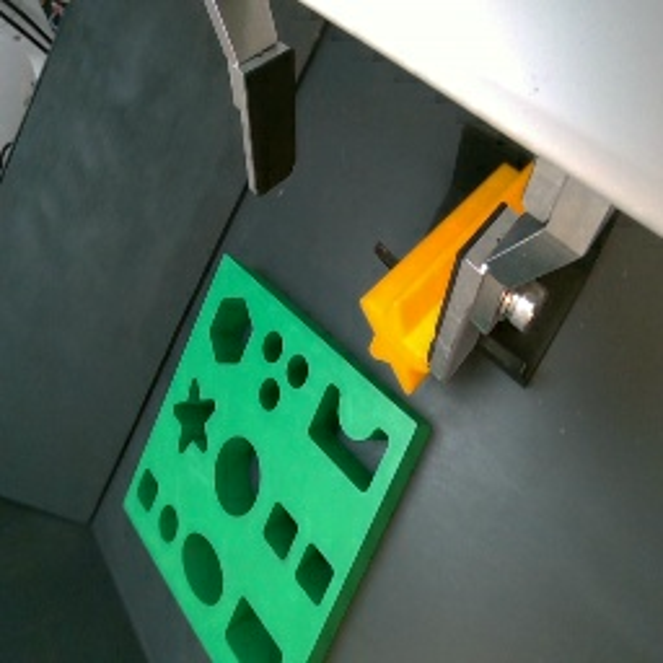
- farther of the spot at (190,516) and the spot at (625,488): spot at (190,516)
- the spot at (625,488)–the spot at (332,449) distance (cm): 21.0
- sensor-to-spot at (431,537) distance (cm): 32.7
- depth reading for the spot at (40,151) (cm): 41.2
